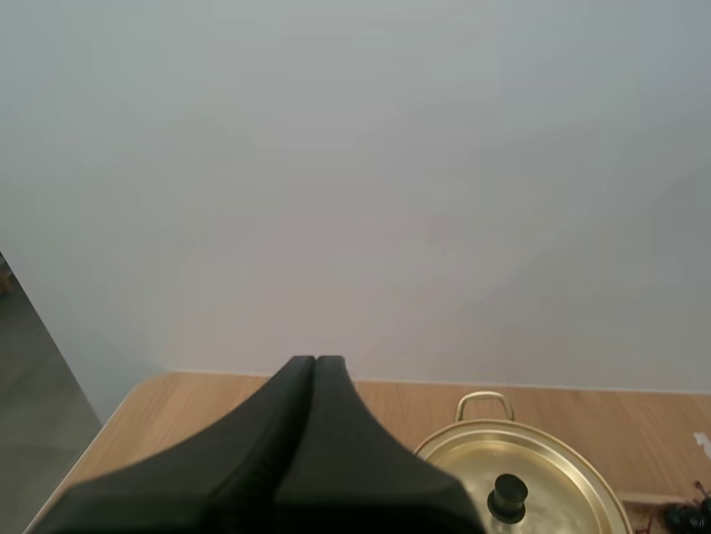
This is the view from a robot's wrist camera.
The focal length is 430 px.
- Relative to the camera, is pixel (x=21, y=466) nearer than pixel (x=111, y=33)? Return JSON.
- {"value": false}
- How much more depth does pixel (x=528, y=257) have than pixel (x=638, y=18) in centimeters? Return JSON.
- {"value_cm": 11.6}
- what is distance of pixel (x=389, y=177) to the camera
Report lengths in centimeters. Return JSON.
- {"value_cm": 41.3}
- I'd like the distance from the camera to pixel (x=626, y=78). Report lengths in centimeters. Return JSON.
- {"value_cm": 35.0}
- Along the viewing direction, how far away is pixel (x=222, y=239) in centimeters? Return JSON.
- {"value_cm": 46.8}
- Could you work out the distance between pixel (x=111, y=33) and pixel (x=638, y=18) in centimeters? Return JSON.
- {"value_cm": 42.8}
